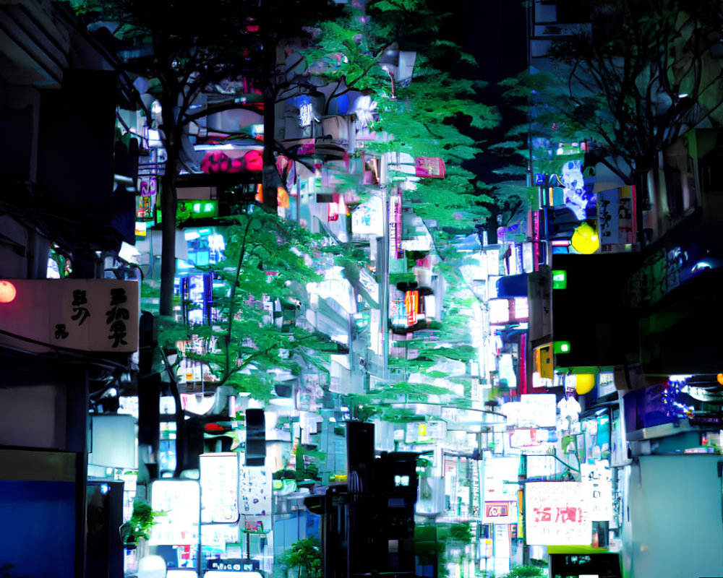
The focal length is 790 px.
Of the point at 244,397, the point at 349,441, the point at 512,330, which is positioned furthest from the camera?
the point at 512,330

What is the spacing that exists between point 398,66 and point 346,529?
55.0ft

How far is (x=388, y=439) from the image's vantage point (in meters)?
31.3

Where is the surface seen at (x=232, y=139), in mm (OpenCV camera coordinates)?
(-4048, -4705, 24797)

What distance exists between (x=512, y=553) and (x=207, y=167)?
2172 centimetres

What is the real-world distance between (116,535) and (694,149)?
9826 mm

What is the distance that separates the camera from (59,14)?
33.7 ft

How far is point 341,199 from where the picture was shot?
26531mm

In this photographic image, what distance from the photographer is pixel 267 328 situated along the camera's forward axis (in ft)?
60.1

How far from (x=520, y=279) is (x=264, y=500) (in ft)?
40.4

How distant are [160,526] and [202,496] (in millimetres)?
2604

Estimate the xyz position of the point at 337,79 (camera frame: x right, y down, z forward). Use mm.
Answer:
(-752, -6499, 24547)

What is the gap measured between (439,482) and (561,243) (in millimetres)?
16416

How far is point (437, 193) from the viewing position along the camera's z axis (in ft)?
102

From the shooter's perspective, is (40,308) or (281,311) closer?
(40,308)

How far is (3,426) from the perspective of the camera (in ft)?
32.4

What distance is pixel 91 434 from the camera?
12.0m

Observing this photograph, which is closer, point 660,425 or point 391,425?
point 660,425

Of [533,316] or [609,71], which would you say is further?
[533,316]

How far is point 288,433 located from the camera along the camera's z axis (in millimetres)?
29922

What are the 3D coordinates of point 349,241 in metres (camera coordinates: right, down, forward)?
(-0.43, -1.69, 28.23)

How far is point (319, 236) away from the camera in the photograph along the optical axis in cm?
1931

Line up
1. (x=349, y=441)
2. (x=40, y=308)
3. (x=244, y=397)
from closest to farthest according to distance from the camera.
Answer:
(x=40, y=308), (x=349, y=441), (x=244, y=397)
